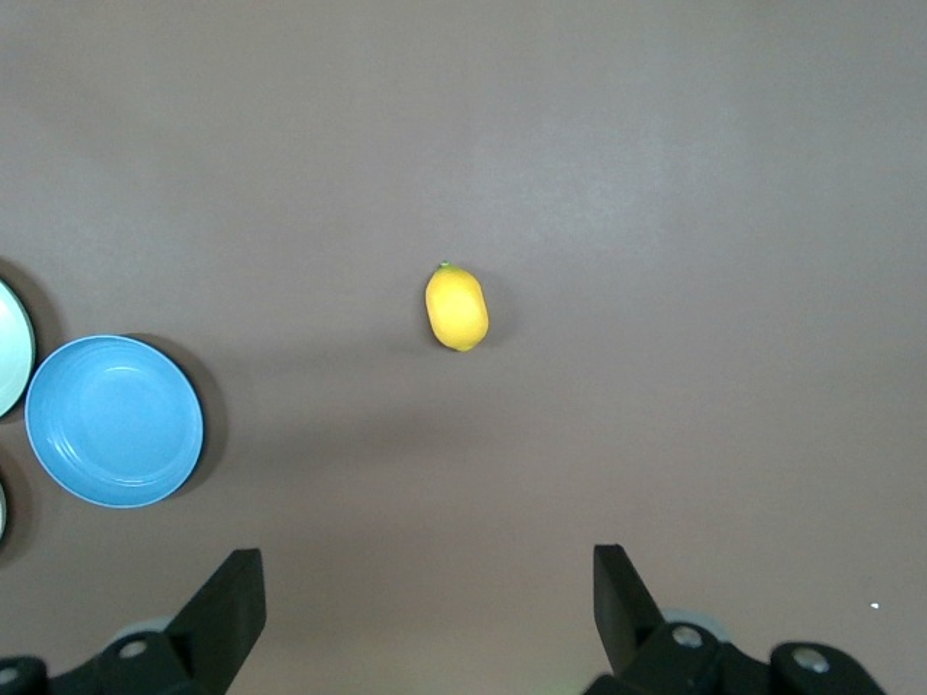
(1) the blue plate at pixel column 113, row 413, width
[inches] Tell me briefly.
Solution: 7.7 inches
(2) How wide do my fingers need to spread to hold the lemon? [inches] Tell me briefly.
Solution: Somewhere near 2.2 inches.
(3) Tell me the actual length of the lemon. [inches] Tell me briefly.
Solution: Best guess, 3.7 inches.
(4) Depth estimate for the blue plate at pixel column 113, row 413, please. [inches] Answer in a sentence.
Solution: I'd say 24.8 inches.
